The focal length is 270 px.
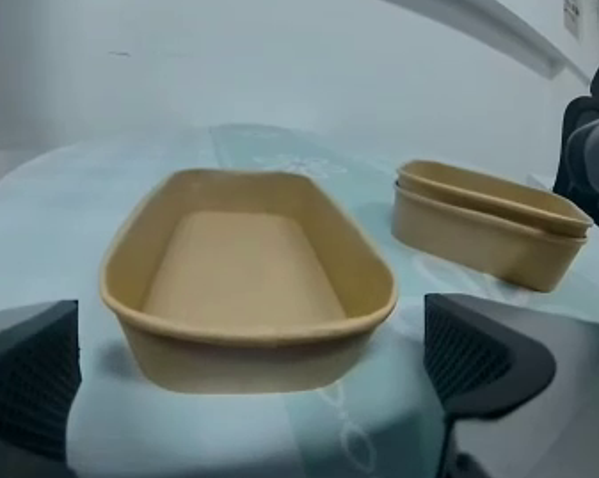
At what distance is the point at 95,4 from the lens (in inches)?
18.99

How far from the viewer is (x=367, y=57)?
35.08 inches

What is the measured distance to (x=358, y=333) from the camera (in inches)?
4.29

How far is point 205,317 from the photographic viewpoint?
0.143 metres

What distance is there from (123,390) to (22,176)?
0.344 metres

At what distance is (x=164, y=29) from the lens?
2.008ft

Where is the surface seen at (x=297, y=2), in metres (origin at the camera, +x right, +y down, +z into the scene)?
(0.019, -0.814, 0.704)

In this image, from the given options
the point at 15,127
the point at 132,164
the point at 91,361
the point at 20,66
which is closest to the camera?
the point at 91,361

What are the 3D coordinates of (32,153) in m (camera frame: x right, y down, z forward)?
(-0.940, -0.248, 0.642)

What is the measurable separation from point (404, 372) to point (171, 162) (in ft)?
1.287

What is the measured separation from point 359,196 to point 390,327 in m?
0.217

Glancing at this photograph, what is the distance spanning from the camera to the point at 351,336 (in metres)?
0.107

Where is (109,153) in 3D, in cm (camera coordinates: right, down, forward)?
(-32.9, -13.5, 37.7)

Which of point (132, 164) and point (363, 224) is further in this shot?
point (132, 164)

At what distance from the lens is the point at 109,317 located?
118 millimetres

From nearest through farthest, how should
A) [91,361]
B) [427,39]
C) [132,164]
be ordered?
[91,361] < [132,164] < [427,39]

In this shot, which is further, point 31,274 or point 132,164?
point 132,164

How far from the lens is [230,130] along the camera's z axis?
2.416 feet

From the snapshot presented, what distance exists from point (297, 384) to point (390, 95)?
117.6 centimetres

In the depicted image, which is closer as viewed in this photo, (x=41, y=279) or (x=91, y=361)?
(x=91, y=361)

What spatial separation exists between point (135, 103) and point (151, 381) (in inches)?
36.09

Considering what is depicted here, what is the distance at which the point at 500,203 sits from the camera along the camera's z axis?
0.174 m

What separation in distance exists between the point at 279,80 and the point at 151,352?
0.957m
